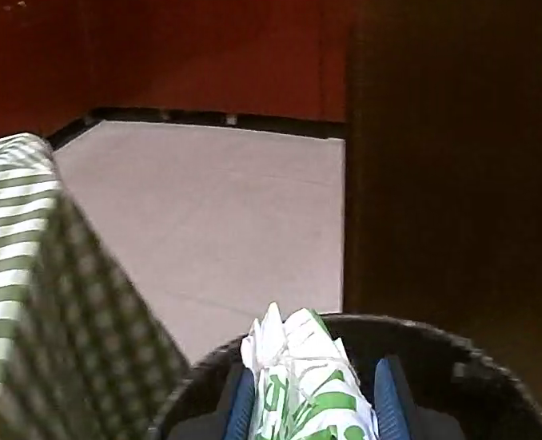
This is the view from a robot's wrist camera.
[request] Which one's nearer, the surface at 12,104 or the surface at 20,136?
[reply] The surface at 20,136 is nearer.
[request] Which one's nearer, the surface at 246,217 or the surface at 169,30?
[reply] The surface at 246,217 is nearer.
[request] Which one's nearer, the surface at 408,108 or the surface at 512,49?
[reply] The surface at 512,49 is nearer.
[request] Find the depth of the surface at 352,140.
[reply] Estimated at 53.0 cm.
